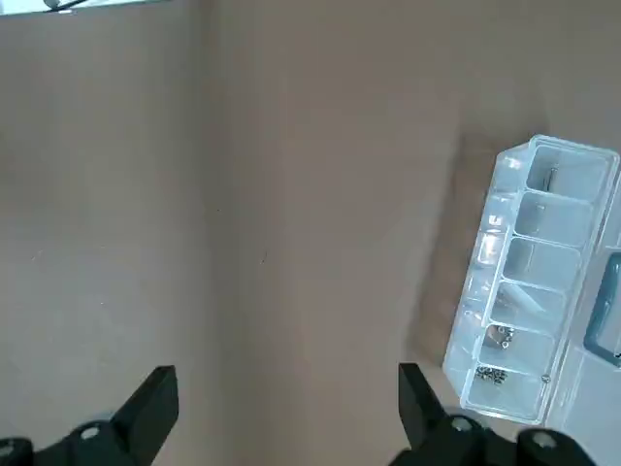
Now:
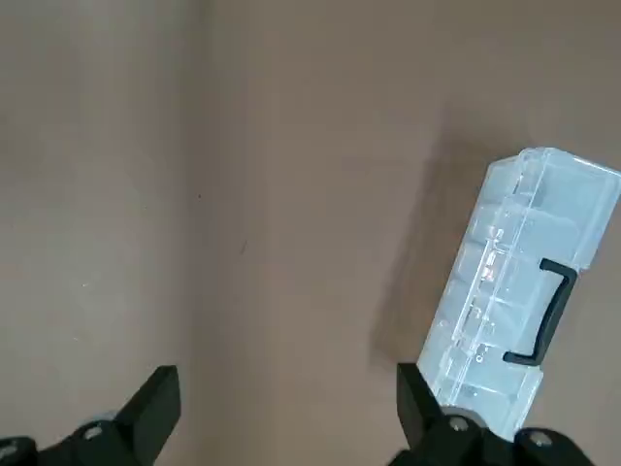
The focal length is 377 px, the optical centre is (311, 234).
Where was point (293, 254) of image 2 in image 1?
[315, 260]
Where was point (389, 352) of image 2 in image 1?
[421, 350]
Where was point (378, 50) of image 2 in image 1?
[380, 56]
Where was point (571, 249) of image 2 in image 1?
[587, 229]
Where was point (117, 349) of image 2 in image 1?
[147, 372]
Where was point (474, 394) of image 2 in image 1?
[508, 380]
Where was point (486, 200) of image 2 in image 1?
[495, 189]
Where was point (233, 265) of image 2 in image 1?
[256, 277]
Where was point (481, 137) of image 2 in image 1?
[486, 130]
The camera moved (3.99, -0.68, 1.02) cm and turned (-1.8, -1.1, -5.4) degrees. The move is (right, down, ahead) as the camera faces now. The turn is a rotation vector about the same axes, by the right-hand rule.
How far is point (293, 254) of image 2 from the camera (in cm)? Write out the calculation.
Match in image 1: (315, 260)
Lens distortion: small
With the camera's turn undone = (315, 260) rotated by (1.8, 1.1, 5.4) degrees = (320, 249)
Parallax in x = 320 - 293 = 27 px
Pixels from centre = 320 - 311 = 9 px
Depth = (focal length × move right - pixels from centre × move ahead) / parallax = (377 × 3.99 - 9 × 1.02) / 27 = (1504.23 - 9.18) / 27 = 1495.05 / 27 = 55.4 cm
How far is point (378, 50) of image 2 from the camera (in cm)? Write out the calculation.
Match in image 1: (380, 56)
Lens distortion: small
With the camera's turn undone = (380, 56) rotated by (1.8, 1.1, 5.4) degrees = (406, 48)
Parallax in x = 406 - 378 = 28 px
Pixels from centre = 406 - 311 = 95 px
Depth = (focal length × move right - pixels from centre × move ahead) / parallax = (377 × 3.99 - 95 × 1.02) / 28 = (1504.23 - 96.9) / 28 = 1407.33 / 28 = 50.3 cm
